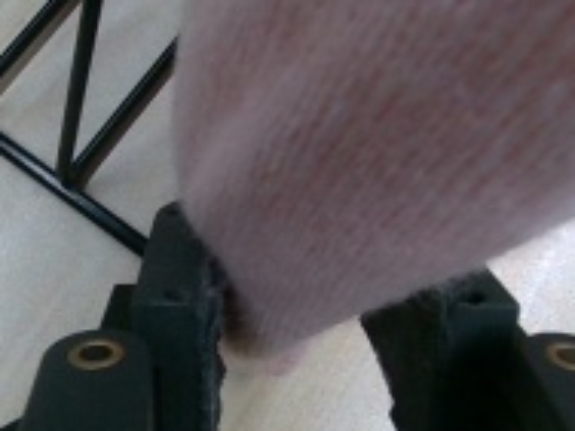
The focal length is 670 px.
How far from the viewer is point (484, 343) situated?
0.257ft

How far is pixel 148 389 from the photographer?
0.07 m

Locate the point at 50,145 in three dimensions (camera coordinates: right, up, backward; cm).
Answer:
(-6.0, 1.8, -16.2)

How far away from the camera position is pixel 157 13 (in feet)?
0.57

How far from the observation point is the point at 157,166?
164 mm

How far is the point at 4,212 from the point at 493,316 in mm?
123

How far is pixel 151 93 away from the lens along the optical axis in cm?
16.7

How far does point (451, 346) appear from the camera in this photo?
3.07 inches

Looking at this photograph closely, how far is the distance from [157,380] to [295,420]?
0.09 m

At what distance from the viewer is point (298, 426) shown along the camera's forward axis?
0.16 meters

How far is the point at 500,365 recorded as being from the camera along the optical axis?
3.11 inches

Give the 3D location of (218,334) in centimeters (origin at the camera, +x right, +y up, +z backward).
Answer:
(-0.9, -1.4, -8.1)

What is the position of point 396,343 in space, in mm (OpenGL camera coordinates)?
(15, -18, -94)

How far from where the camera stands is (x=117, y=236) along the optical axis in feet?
0.52
